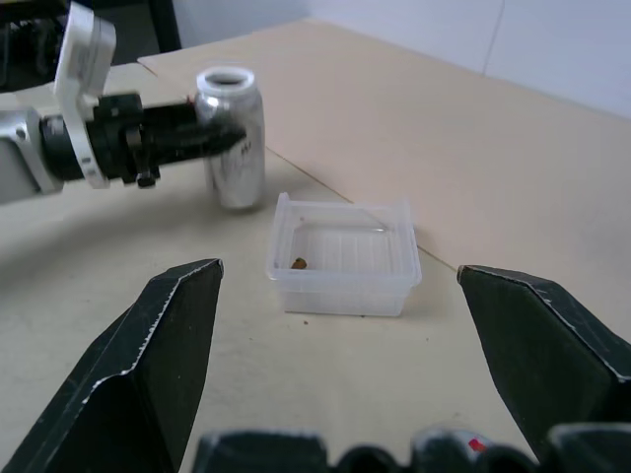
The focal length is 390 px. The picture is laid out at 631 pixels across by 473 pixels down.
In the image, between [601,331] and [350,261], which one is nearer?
[601,331]

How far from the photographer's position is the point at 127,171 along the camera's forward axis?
0.288 metres

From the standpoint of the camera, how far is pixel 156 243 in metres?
0.325

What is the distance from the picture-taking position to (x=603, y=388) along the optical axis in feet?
0.192

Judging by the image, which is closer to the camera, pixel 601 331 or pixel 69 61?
pixel 601 331

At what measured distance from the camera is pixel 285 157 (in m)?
0.433

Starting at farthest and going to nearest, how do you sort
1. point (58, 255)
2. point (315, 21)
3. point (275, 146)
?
point (315, 21)
point (275, 146)
point (58, 255)

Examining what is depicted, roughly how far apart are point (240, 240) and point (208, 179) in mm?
63

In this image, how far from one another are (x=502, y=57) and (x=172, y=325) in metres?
0.698

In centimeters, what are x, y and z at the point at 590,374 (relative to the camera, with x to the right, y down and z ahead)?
(4.4, 2.2, 6.0)

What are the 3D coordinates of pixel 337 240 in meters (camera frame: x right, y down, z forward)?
(0.023, 0.005, 0.334)

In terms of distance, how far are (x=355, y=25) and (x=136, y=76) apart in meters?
0.440

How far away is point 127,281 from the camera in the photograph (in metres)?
0.293

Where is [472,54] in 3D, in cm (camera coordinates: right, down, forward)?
(26.9, -29.9, 64.3)

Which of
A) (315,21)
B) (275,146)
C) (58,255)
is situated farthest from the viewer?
(315,21)

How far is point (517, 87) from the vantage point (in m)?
0.628

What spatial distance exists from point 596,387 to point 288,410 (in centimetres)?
19.2

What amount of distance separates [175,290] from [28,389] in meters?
0.226

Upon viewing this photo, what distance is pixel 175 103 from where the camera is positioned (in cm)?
29.8

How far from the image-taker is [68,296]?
0.281 metres

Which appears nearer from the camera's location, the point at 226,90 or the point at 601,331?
the point at 601,331

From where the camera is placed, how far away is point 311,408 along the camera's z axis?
0.742ft

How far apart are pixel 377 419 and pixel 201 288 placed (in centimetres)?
17.4
